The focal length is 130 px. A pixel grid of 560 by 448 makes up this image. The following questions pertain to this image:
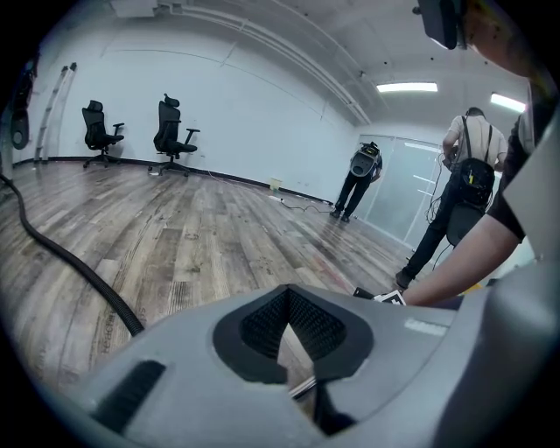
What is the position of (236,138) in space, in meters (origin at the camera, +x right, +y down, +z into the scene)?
(-0.913, -1.566, 2.185)

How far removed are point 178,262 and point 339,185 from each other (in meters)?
4.42

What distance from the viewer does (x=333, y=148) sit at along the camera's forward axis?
10.859 ft

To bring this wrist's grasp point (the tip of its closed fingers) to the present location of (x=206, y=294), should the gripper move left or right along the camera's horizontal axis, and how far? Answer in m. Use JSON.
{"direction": "left", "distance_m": 0.254}

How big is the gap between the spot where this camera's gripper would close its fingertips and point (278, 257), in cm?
56.5

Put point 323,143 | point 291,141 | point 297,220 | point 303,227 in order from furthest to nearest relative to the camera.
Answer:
point 323,143
point 291,141
point 297,220
point 303,227

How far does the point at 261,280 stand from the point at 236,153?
2544mm

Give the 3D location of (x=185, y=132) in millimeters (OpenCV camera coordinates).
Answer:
(-1696, -1523, 1695)

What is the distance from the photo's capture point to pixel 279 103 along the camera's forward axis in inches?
86.85

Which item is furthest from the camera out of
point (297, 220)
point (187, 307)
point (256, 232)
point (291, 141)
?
point (291, 141)

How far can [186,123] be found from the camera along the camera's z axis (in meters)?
1.63

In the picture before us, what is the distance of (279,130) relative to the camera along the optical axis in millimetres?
2490

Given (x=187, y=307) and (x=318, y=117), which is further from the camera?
(x=318, y=117)

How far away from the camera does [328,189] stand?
3.87 m

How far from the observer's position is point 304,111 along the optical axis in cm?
251.0

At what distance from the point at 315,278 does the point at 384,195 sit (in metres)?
3.20

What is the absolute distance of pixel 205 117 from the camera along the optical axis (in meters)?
1.74

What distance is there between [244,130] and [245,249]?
249.9 cm

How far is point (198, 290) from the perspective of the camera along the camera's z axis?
0.34 metres

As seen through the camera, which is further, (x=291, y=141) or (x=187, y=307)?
(x=291, y=141)

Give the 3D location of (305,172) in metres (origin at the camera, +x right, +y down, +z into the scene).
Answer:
(0.536, -1.246, 3.259)

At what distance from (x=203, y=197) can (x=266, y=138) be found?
203.1 centimetres

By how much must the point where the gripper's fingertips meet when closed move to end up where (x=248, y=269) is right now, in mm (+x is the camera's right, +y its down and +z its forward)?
(-156, 147, 404)

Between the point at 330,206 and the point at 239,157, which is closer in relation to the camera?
the point at 239,157

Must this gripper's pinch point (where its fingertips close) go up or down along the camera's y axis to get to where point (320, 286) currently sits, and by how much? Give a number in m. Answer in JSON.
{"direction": "down", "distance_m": 0.239}

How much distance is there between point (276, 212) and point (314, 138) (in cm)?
262.0

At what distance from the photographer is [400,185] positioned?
238.5cm
